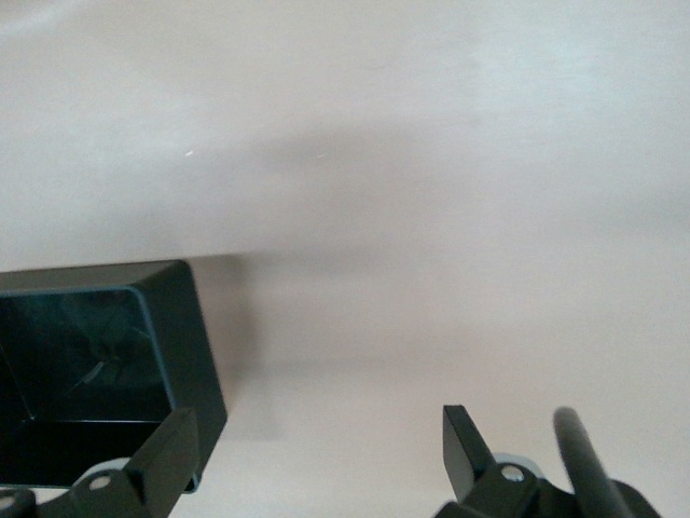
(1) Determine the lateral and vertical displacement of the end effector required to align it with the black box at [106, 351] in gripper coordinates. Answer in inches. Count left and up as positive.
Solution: (+10.9, -3.4)
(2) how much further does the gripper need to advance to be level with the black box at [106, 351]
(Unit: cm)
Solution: 32.9
